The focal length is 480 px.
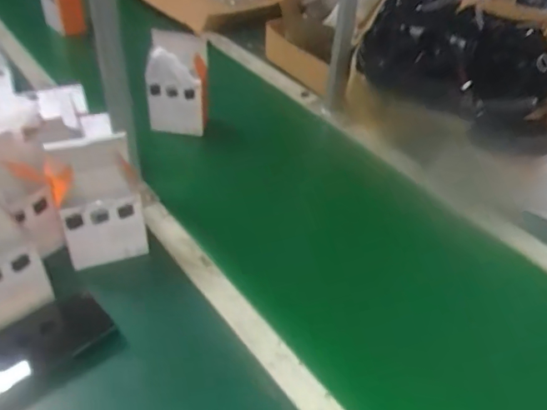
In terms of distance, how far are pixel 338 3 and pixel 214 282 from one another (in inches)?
21.63

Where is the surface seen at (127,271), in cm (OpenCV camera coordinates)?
(-18.9, 8.6, 62.8)

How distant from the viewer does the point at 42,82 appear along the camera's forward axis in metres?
0.95

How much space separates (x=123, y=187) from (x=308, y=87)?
53.7 cm

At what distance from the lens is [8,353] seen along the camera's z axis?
613 millimetres

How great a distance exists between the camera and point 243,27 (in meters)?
1.23

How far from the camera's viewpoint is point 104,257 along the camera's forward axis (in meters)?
0.62

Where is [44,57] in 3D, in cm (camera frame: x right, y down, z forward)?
(-56.7, -36.5, 120.1)

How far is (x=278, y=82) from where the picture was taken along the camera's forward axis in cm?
104.1

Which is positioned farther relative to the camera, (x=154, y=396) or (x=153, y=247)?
(x=153, y=247)

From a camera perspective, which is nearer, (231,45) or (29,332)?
(29,332)

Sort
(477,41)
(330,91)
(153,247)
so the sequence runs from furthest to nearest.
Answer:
(330,91), (477,41), (153,247)

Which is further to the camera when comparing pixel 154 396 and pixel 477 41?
pixel 477 41

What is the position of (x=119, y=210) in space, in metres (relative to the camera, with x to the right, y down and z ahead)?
(-0.184, 0.006, 0.578)

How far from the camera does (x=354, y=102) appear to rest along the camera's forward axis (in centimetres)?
84.2

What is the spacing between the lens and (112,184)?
0.63 m

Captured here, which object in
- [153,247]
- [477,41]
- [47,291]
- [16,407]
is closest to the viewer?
[16,407]

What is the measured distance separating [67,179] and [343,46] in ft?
1.79

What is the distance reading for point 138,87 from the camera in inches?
31.30

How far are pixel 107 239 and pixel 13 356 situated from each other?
194 mm

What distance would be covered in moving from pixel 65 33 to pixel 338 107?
0.66m

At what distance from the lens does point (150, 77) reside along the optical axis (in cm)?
78.5

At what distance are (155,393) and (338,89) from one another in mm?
678
